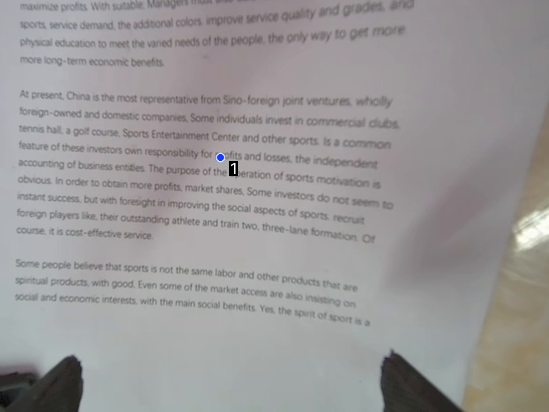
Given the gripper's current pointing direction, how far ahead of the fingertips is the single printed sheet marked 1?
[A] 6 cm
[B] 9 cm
[A] 6 cm
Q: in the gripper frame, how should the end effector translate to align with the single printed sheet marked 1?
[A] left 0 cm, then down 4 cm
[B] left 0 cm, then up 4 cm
[B] left 0 cm, then up 4 cm
